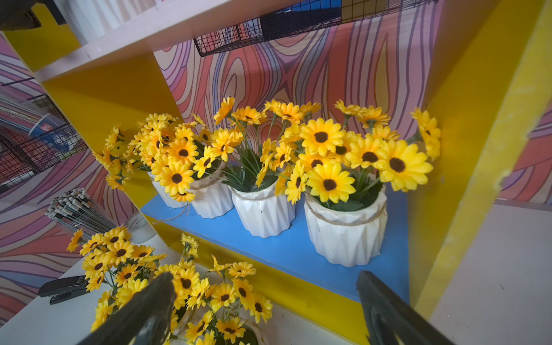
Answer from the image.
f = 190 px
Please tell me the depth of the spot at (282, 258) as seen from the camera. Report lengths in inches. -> 10.5 in
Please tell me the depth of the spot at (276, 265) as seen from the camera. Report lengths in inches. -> 10.4 in
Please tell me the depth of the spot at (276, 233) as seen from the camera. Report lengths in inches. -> 11.4 in
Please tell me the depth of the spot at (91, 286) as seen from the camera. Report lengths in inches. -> 12.6 in
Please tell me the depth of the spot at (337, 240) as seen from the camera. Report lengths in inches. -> 8.5 in
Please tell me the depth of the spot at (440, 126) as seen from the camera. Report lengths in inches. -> 6.3 in
